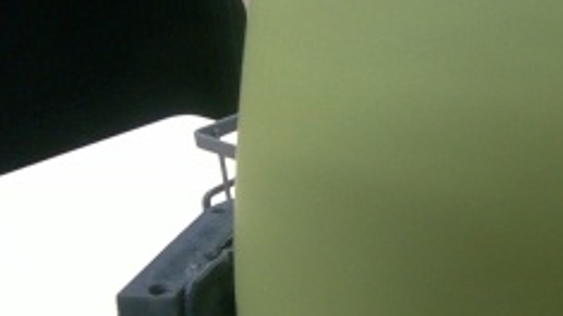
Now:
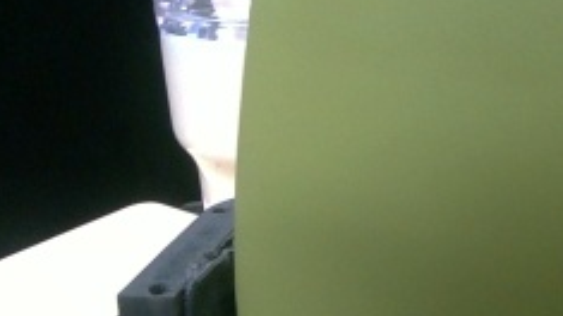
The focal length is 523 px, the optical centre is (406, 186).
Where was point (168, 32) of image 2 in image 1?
out of view
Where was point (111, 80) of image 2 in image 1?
[143, 17]
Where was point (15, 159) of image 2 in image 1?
[55, 92]
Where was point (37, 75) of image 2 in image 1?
[72, 9]
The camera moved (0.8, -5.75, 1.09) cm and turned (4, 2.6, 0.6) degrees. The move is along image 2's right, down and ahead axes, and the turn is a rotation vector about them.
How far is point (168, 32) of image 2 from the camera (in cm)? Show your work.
In image 1: out of view, so can't triangulate
Depth: about 20.3 cm
